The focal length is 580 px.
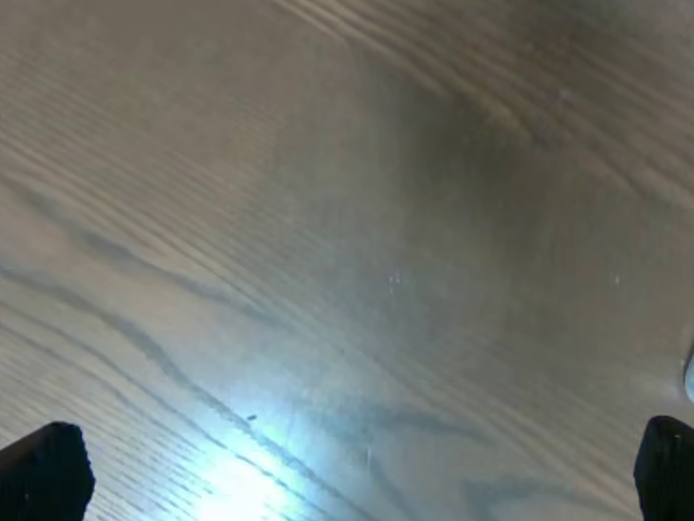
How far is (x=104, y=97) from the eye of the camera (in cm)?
39.0

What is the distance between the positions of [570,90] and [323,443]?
0.28m

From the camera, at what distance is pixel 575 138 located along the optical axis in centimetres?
37.5

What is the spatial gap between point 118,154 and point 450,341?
0.828 ft

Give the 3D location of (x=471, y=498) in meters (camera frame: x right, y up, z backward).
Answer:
(0.078, -0.149, -0.365)

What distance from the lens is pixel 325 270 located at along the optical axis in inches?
14.83

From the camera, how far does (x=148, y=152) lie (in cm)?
38.7

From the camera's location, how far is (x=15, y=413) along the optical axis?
0.38 meters

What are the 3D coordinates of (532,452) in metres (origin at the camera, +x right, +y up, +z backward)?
(0.116, -0.120, -0.365)

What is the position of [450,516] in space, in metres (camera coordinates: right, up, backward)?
(0.064, -0.160, -0.365)

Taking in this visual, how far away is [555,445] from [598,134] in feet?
0.66

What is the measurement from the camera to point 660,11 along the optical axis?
0.38m

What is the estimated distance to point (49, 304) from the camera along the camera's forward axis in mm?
384

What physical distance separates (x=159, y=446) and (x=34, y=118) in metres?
0.24

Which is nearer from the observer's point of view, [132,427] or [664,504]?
[664,504]

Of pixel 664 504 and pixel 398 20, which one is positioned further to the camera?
pixel 398 20

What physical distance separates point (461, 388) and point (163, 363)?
7.57 inches

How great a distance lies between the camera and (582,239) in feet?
1.22

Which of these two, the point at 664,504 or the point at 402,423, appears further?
the point at 402,423

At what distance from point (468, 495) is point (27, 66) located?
1.343 feet

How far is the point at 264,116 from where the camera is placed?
1.262 ft
